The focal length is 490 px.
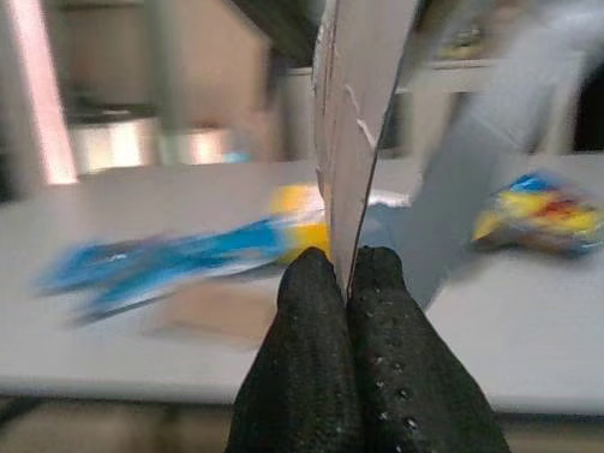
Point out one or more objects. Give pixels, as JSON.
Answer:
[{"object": "thin white card", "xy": [365, 96]}]

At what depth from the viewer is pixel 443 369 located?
0.204 feet

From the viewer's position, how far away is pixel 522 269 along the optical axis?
382 mm

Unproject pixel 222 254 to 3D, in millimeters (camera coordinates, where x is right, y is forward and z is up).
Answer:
(-67, 409, -24)

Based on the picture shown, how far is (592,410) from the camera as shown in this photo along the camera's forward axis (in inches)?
9.43

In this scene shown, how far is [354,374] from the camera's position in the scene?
0.064 meters

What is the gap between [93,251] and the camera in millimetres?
416

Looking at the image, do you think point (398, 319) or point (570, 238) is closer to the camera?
point (398, 319)

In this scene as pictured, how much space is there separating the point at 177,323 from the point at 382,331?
0.934 ft

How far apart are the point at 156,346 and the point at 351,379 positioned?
0.269m

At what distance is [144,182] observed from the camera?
785 millimetres

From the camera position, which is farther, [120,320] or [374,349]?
[120,320]

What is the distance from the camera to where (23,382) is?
284 mm

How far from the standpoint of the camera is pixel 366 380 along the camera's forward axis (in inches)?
2.42

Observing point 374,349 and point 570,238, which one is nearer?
point 374,349

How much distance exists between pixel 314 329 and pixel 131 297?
33.2 centimetres

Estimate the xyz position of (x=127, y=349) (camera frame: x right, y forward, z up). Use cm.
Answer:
(-11.1, 30.5, -7.8)

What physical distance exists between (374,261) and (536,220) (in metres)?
0.367
